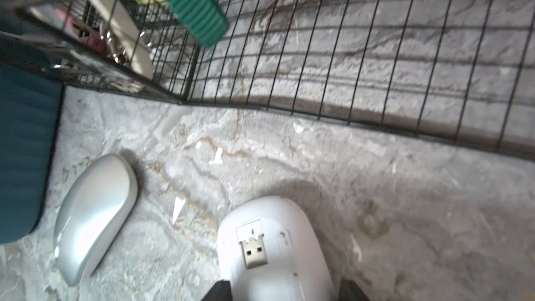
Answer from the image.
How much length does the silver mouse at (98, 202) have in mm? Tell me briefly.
The estimate for the length of the silver mouse at (98, 202) is 100 millimeters.
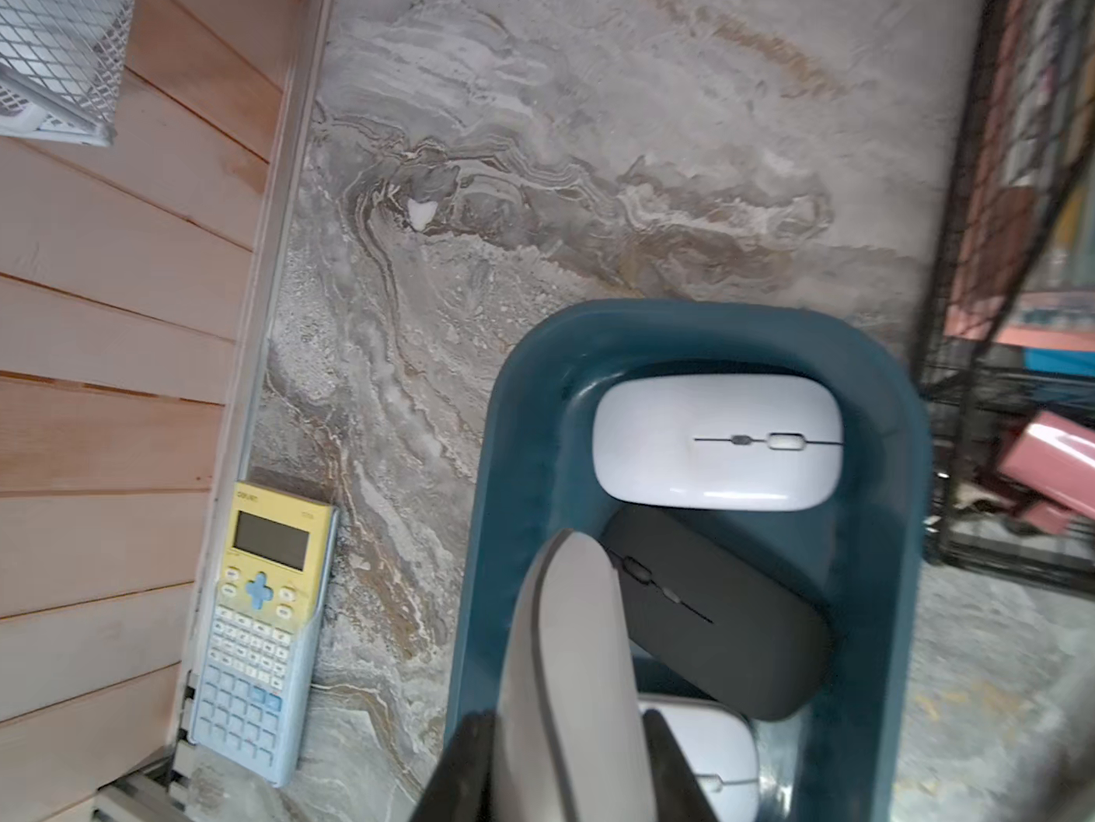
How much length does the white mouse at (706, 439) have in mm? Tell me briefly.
The estimate for the length of the white mouse at (706, 439) is 108 millimeters.
